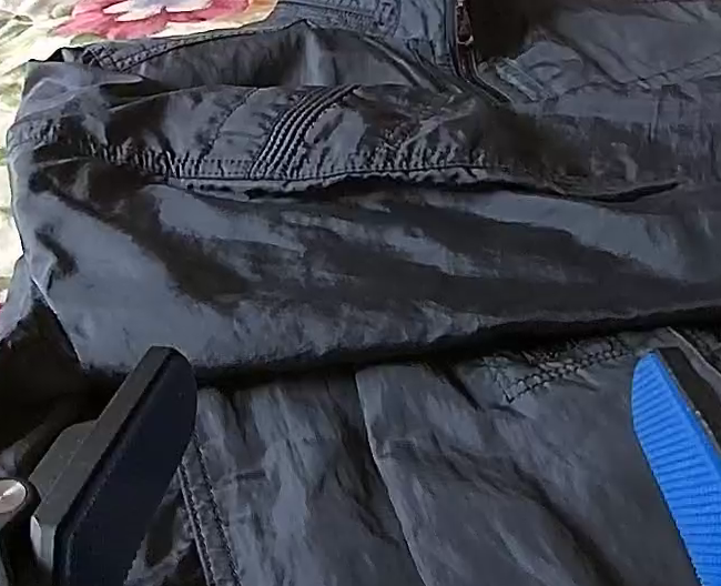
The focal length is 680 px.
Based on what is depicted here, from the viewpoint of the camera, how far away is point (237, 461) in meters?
0.187

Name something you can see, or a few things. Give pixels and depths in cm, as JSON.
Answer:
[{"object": "dark navy jacket", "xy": [540, 215], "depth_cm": 25.5}]

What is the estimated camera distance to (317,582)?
0.514 ft

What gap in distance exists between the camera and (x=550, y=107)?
1.081ft

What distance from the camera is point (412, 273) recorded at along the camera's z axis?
0.751 feet

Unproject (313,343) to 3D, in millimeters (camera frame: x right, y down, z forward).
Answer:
(-14, 15, 206)

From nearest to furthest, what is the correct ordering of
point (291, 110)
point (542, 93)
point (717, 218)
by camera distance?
point (717, 218)
point (291, 110)
point (542, 93)

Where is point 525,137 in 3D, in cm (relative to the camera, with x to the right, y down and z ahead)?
(7.1, -6.7, 28.6)

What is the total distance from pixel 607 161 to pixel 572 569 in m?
0.193

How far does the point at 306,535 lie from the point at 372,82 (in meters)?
0.256

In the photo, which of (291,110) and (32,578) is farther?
(291,110)

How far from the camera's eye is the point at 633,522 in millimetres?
155

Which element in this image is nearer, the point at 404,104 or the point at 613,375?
the point at 613,375

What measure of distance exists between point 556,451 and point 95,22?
1.676 ft

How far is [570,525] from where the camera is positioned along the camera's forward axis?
0.158m

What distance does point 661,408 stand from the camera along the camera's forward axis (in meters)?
0.104

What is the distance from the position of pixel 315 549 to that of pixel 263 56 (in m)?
0.279

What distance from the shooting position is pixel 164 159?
0.284 metres
